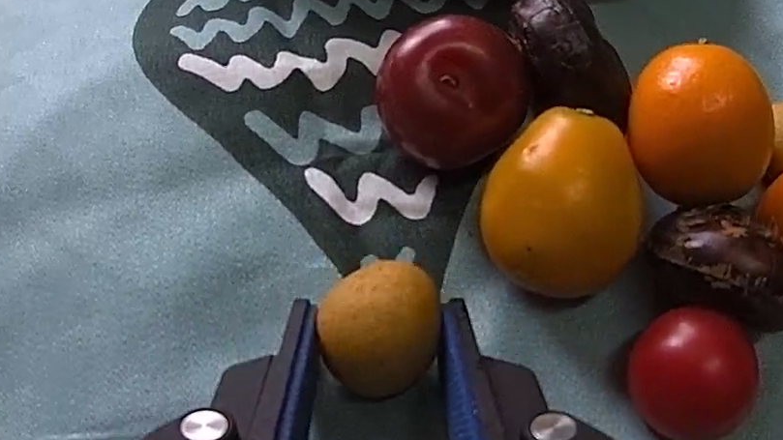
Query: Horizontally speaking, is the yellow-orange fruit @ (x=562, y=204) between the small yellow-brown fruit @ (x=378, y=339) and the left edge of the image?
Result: No.
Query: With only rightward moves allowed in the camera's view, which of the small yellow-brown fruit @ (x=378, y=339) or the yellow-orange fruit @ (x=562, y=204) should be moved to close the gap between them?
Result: The small yellow-brown fruit.
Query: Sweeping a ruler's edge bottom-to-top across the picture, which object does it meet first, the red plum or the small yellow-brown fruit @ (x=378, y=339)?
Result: The small yellow-brown fruit.
